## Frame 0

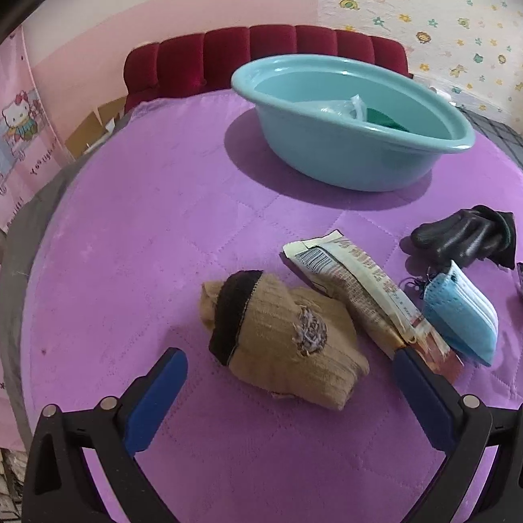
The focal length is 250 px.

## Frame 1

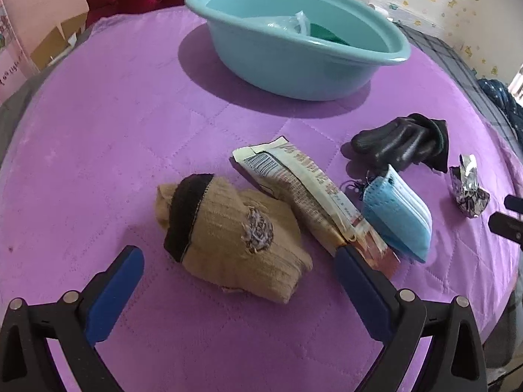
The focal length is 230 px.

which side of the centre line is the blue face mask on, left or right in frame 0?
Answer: Right.
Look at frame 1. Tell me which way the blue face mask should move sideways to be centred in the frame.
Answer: Left.
